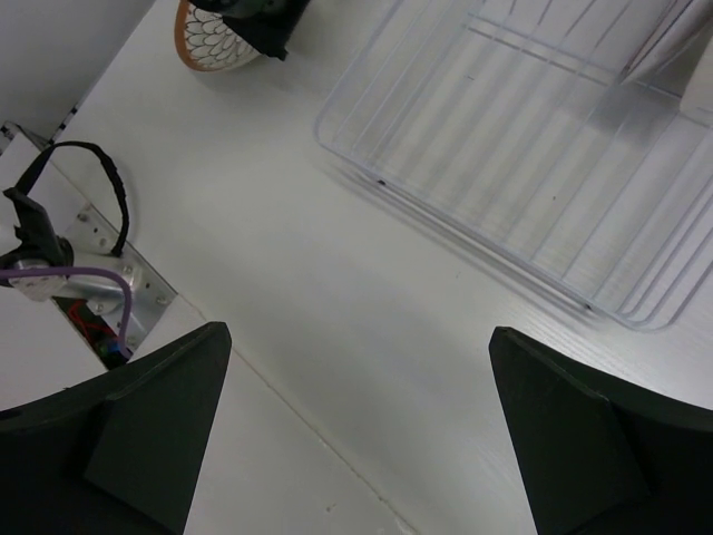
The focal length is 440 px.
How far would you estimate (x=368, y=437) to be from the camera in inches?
16.69

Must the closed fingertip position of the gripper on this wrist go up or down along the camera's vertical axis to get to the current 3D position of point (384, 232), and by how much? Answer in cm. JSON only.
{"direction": "up", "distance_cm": 6.3}

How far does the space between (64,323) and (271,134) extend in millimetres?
359

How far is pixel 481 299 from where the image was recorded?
0.416 m

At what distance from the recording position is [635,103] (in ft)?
1.331

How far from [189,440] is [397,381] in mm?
324

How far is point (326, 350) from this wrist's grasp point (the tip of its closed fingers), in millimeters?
310

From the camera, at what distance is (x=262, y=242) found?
49.6 centimetres

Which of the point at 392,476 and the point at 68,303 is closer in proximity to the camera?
the point at 392,476

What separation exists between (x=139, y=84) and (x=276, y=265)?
34.4 cm

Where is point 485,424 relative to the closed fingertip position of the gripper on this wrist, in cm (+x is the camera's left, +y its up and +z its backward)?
(-11.2, -11.6, -24.7)

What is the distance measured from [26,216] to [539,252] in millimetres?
487

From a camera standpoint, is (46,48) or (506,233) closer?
(506,233)

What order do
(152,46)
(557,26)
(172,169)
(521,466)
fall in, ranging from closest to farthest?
(521,466)
(557,26)
(172,169)
(152,46)

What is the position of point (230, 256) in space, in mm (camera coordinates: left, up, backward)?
(155, 18, -505)

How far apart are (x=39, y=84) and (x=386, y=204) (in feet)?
1.983

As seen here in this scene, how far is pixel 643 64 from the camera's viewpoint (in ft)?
1.062

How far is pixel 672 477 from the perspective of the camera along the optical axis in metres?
0.063

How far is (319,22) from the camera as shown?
518 millimetres

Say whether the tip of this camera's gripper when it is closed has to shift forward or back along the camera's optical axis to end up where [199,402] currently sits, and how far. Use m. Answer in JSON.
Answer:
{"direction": "back", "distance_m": 0.025}

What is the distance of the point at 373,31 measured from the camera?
501 mm

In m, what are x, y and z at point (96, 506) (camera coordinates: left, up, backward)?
(0.047, -0.041, -0.076)

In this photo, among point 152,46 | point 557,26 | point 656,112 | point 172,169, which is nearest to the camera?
point 656,112

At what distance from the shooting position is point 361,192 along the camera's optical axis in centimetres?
47.1

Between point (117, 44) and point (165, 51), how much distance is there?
0.183m

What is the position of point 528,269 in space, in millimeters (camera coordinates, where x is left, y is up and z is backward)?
(-153, 3, -408)

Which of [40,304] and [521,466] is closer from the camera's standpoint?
[521,466]
